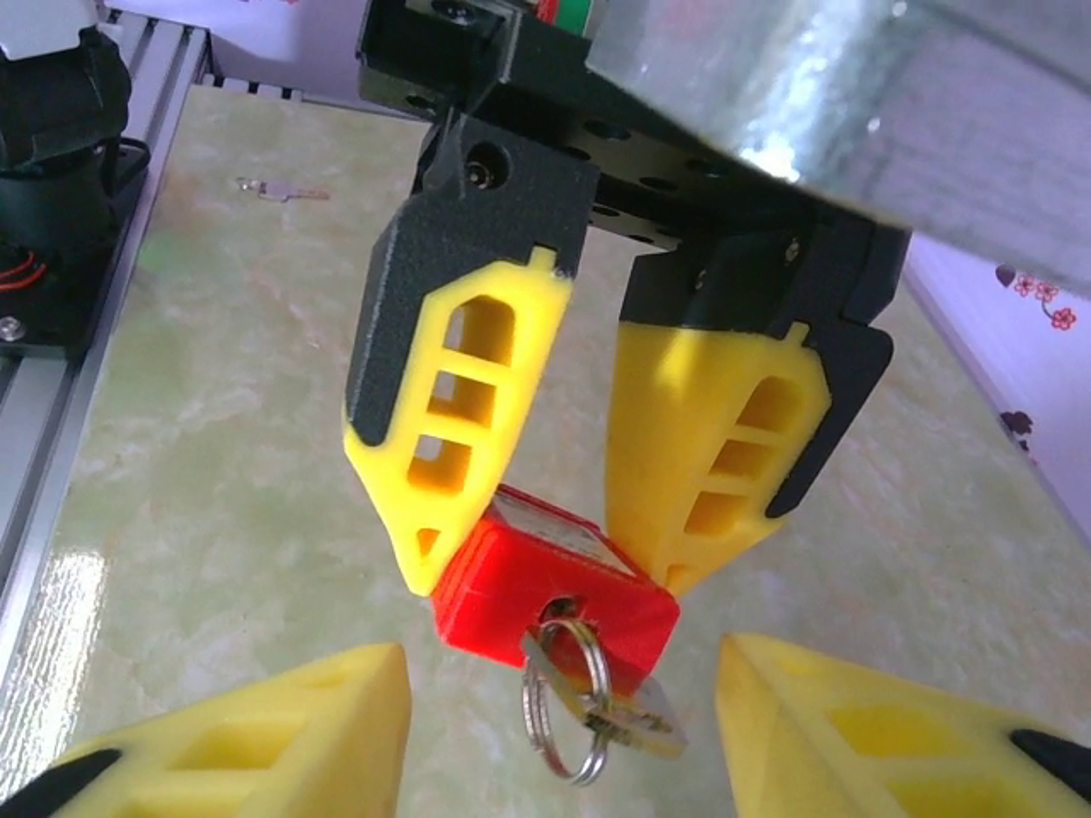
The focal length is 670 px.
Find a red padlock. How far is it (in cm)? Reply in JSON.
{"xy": [536, 563], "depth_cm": 10.5}
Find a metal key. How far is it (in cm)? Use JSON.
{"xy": [270, 188], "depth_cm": 51.9}
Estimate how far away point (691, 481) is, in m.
0.118
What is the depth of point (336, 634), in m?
0.329
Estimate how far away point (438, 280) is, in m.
0.091
